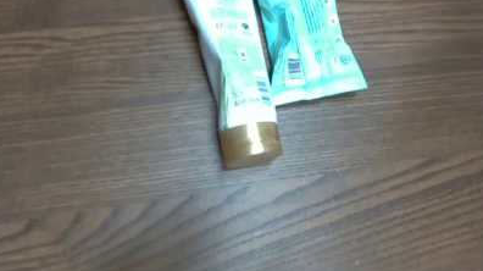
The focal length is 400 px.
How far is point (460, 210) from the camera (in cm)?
36.7
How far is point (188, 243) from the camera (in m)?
0.339
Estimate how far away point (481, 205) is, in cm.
37.0
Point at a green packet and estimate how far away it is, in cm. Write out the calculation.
Location: (317, 72)
Opposite edges: (266, 35), (338, 18)
Size in the image = √((338 − 266)² + (35 − 18)²) = 74 px
True size ≈ 6.5 cm
Distance from the camera = focal length × true size ÷ size in the image = 400 × 6.5 ÷ 74 = 35.1 cm
